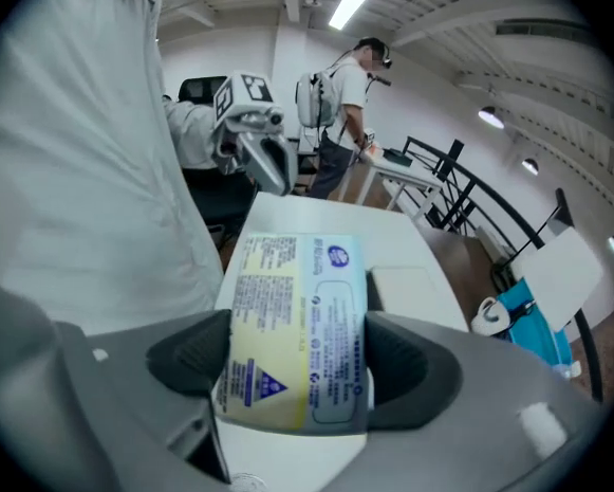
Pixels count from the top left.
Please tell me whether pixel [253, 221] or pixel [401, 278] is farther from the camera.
pixel [253, 221]
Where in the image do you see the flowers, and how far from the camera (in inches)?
not visible
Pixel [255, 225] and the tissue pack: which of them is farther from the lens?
pixel [255, 225]
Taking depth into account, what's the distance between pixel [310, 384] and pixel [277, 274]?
approx. 2.4 inches
